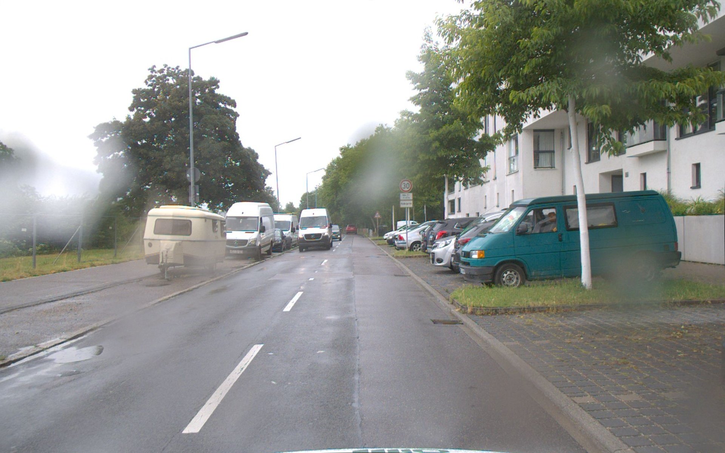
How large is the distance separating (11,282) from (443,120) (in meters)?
18.8

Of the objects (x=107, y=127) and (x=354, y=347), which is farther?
(x=107, y=127)

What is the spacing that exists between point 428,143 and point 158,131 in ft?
136

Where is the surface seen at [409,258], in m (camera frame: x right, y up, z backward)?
(1.73, -1.43, -25.32)

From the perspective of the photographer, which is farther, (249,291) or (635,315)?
(249,291)

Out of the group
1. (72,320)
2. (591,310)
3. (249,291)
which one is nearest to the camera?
(591,310)

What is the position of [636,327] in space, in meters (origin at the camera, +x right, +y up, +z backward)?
(3.56, -1.32, -8.11)

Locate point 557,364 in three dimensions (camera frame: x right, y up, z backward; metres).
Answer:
(2.01, -1.43, -6.46)

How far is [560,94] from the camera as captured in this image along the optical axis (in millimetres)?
9901

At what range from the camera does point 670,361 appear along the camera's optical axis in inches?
248

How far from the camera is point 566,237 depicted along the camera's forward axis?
12.9m

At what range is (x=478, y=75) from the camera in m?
11.3

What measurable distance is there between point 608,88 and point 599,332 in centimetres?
428

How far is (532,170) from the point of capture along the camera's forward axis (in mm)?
36161

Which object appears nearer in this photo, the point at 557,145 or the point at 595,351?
the point at 595,351

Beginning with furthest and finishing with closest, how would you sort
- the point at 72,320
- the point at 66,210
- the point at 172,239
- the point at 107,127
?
the point at 107,127, the point at 66,210, the point at 172,239, the point at 72,320

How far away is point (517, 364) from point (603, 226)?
6297 mm

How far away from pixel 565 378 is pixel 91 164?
62.5 metres

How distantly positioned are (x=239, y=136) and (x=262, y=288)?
1951 inches

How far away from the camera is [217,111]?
203 ft

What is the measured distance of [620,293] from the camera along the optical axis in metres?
10.6

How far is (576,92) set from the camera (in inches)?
389

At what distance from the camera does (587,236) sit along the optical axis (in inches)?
454
